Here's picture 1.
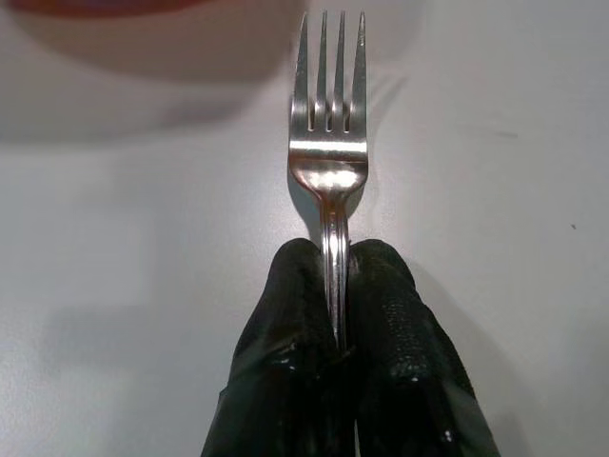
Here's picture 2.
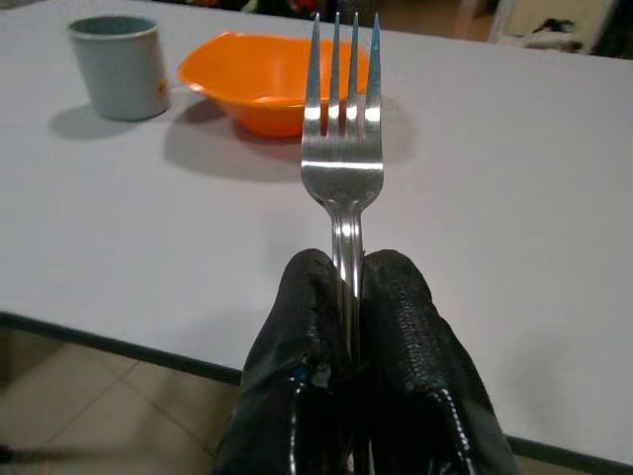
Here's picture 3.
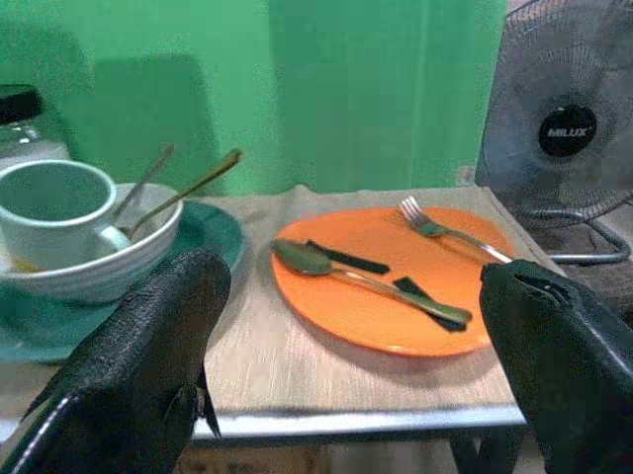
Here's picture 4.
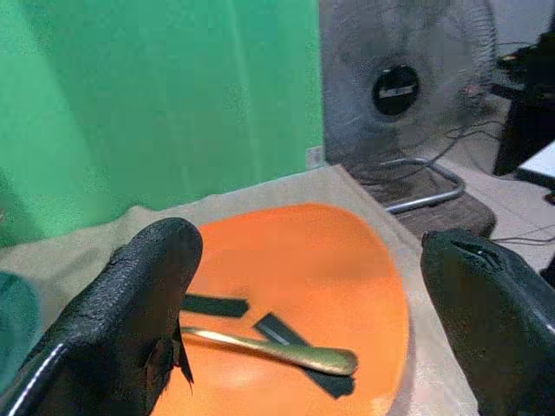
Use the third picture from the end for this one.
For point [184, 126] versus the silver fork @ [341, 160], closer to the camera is the silver fork @ [341, 160].
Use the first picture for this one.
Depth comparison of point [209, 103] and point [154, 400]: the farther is point [209, 103].
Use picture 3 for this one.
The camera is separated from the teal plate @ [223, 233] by 0.391m.
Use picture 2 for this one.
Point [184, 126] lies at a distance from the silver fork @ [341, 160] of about 0.297m.
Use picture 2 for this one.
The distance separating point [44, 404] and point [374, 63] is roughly 0.987m.
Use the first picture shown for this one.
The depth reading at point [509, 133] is 0.126m.
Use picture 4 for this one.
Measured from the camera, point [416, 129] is 0.762m away.
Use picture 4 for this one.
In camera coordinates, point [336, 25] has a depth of 0.623m.
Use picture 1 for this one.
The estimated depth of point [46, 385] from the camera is 0.100m.
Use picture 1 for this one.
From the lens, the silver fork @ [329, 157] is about 0.107m away.
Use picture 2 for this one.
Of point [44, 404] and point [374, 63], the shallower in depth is point [374, 63].
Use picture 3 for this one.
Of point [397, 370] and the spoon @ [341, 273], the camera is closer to point [397, 370].
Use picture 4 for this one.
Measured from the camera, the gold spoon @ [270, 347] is 0.227m away.
